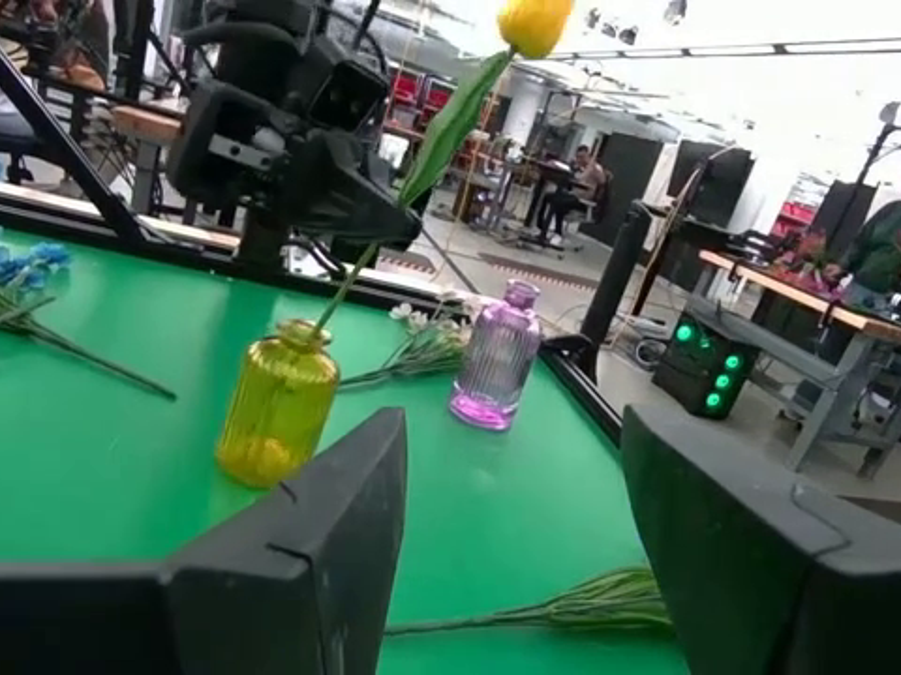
**If the yellow vase at pixel x=276, y=415 gets picked up only if it is not closer to the camera than the purple vase at pixel x=507, y=330, does the yellow vase at pixel x=276, y=415 get picked up?
(A) no
(B) yes**
A

**On a slide of this picture viewed from its printed side, which way from the purple vase at pixel x=507, y=330 is the yellow vase at pixel x=276, y=415, right or left?
(A) right
(B) left**
B

**If this photo were flipped top-to-bottom, on which side would the yellow vase at pixel x=276, y=415 appear, left or right?
(A) left
(B) right**
A

**Would a depth camera at this viewpoint give the purple vase at pixel x=507, y=330 a greater depth reading than the yellow vase at pixel x=276, y=415?
(A) no
(B) yes**
B

